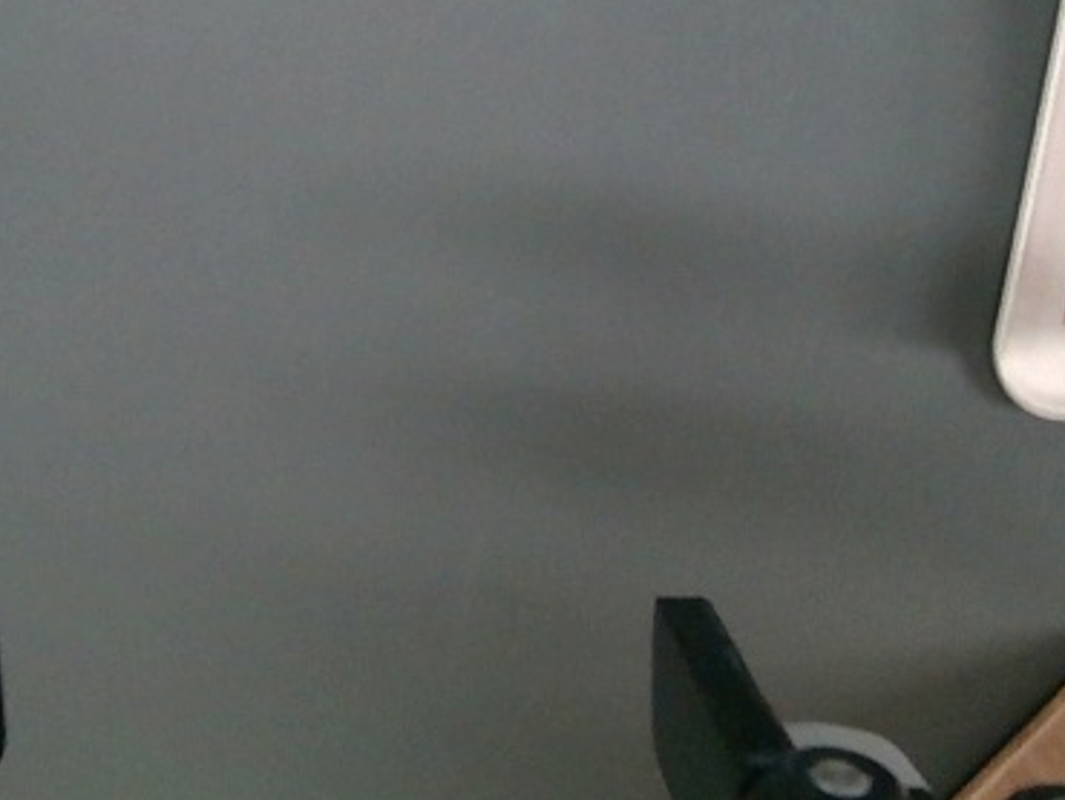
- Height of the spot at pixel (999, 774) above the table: 0.020 metres
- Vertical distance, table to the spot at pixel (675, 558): 0.000 metres
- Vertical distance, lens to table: 0.489 metres
